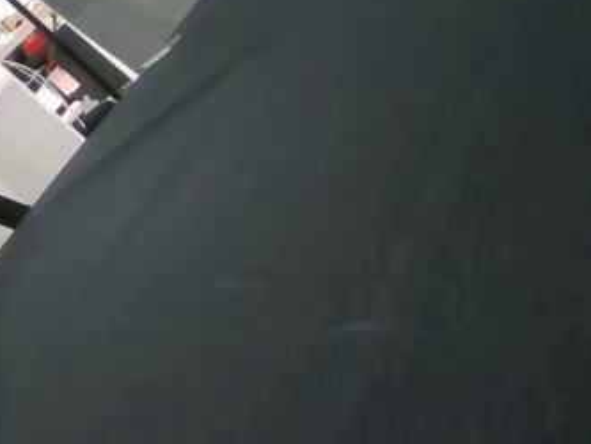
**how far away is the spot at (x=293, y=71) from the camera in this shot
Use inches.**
18.0 inches

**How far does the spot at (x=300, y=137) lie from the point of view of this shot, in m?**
0.380 metres

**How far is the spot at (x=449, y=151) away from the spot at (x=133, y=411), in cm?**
11.7 centimetres

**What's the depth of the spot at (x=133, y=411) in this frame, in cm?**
31.0 centimetres

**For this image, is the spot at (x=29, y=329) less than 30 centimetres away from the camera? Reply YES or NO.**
NO

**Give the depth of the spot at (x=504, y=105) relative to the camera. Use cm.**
26.7 centimetres

